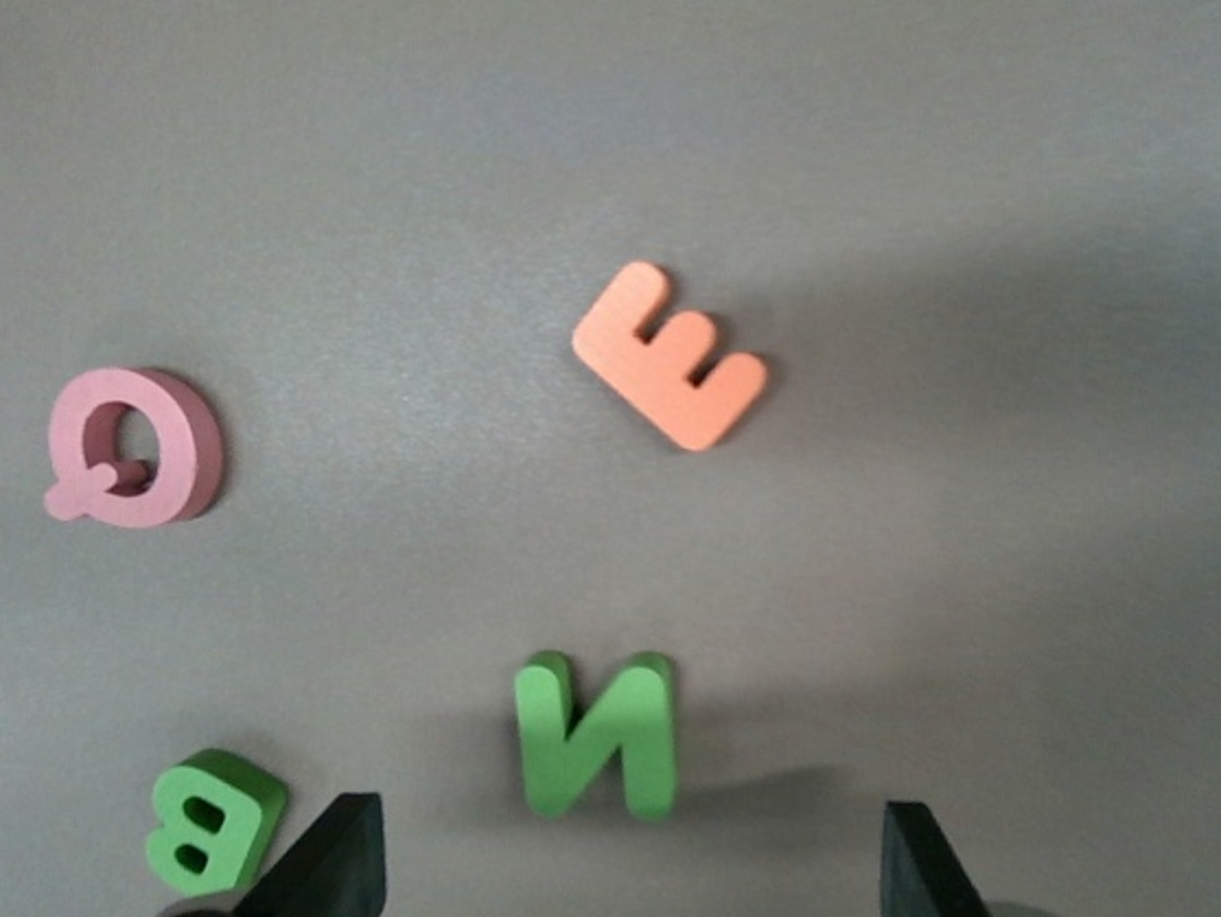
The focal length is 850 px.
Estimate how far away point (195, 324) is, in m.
0.167
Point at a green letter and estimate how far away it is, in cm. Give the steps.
Position in the image: (633, 714)
Edge pixels: (521, 736), (672, 736)
Apparent size = 672 - 521 = 151 px
True size: about 3.0 cm
Distance = focal length * true size / apparent size = 850 * 3.0 / 151 = 16.9 cm
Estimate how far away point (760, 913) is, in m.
0.174
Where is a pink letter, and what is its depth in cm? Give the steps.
Position in the image: (103, 489)
Edge pixels: (48, 442), (223, 453)
Apparent size = sqrt((223 - 48)^2 + (453 - 442)^2) = 175 px
True size: about 3.5 cm
Distance = focal length * true size / apparent size = 850 * 3.5 / 175 = 17.0 cm
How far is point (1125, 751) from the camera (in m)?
0.156
